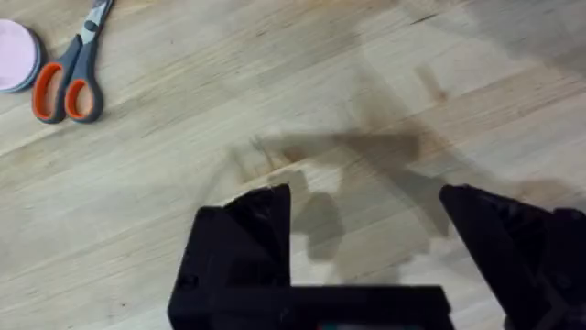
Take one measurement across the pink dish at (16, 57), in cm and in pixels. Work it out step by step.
Actual size ≈ 7.0 cm
Edge pixels: (23, 26), (23, 89)
Size in the image = 89 − 26 = 63 px
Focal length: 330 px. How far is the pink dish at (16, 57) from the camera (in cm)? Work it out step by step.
Distance from the camera = focal length × actual size / size in the image = 330 × 7.0 / 63 = 36.7 cm
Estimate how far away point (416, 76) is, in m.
0.356
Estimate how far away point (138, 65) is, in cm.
38.0
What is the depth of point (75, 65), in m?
0.374
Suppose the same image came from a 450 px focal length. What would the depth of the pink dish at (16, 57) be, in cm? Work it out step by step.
Distance from the camera = focal length × actual size / size in the image = 450 × 7.0 / 63 = 50.0 cm
